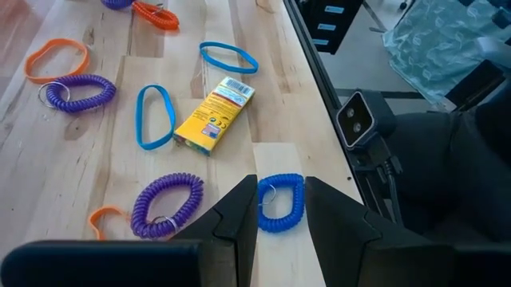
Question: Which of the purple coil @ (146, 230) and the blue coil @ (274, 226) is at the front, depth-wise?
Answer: The purple coil is nearer.

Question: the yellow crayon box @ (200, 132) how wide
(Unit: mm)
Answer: About 34 mm, judging by the image.

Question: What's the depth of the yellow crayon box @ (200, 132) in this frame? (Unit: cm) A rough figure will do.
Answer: Maybe 23 cm.

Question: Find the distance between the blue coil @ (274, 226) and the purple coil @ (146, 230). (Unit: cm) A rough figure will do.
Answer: Straight line: 9 cm.

